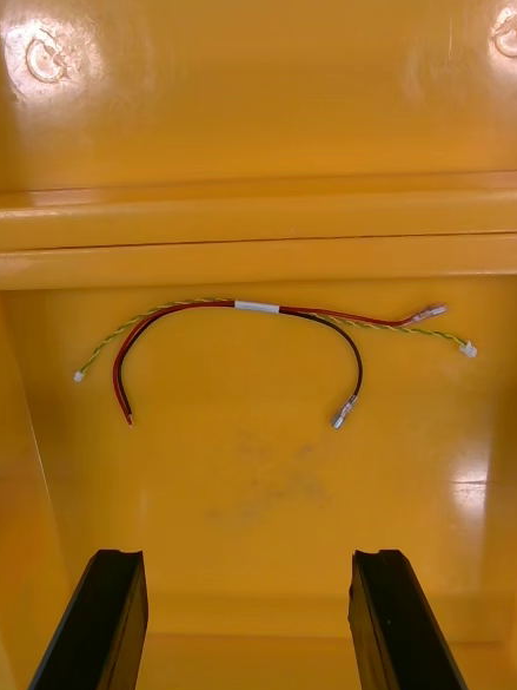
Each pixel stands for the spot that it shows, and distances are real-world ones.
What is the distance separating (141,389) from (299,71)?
0.18 m

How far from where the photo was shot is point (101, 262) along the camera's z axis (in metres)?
0.17

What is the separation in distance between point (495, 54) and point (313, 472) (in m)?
0.23

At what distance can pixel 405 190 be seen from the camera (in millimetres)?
179

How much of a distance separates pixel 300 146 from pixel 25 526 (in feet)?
0.85

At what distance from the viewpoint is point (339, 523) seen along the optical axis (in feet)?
0.96

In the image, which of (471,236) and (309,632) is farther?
(309,632)

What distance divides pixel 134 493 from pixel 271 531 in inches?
3.51

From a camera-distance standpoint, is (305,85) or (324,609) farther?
(324,609)

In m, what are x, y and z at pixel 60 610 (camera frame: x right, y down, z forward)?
(-0.133, 0.178, 0.310)

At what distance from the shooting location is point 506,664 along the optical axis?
313 mm

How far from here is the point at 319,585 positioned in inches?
12.22

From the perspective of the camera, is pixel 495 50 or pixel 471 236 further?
pixel 495 50

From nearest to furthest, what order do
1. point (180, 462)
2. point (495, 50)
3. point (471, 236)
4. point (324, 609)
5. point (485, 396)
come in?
point (471, 236) < point (495, 50) < point (485, 396) < point (180, 462) < point (324, 609)

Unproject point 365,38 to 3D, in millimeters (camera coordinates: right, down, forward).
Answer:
(47, -134, 199)

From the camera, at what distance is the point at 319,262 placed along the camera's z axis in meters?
0.17

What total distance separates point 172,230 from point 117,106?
8.8 cm

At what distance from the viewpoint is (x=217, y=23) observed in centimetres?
19.9

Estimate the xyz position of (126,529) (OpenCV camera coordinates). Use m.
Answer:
(-0.085, 0.119, 0.300)

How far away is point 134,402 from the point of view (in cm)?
26.6

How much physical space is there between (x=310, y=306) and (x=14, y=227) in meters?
0.14

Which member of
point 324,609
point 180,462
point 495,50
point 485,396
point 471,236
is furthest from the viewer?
point 324,609

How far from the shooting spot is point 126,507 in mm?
293
